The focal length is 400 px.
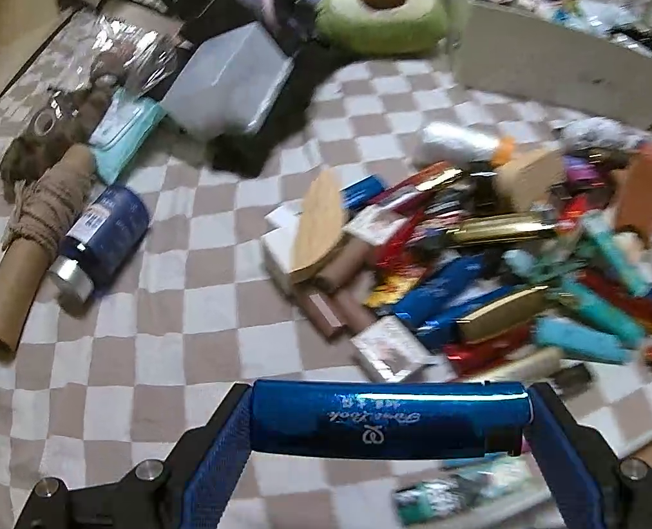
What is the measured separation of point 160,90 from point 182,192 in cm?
11.5

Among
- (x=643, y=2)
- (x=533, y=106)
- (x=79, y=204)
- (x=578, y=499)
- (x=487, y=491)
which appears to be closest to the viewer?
(x=578, y=499)

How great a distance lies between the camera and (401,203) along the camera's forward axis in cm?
30.4

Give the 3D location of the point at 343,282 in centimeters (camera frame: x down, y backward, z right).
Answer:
(1.2, -26.0, 1.2)

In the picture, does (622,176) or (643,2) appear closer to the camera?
(622,176)

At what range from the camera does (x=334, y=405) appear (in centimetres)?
10.3

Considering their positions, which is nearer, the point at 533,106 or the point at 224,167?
the point at 224,167

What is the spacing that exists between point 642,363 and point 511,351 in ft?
0.377

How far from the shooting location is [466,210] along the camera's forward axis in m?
0.287

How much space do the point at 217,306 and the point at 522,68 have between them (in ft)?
1.350

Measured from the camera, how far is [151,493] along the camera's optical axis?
0.066 metres

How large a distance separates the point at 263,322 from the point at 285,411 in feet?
0.538

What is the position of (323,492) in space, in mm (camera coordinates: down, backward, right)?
(127, -196, -5)

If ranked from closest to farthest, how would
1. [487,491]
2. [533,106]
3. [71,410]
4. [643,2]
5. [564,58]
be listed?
[487,491] < [71,410] < [564,58] < [533,106] < [643,2]

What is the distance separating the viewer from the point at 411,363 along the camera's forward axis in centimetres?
22.8

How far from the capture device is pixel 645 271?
267 mm

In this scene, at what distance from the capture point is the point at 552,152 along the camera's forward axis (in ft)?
0.970

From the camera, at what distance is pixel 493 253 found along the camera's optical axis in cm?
27.3

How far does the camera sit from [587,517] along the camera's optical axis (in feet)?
0.175

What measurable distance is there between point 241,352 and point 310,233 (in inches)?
3.52

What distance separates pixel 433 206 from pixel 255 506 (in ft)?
0.782

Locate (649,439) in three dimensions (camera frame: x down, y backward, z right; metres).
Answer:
(0.096, -0.147, 0.174)

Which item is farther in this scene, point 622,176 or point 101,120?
point 101,120
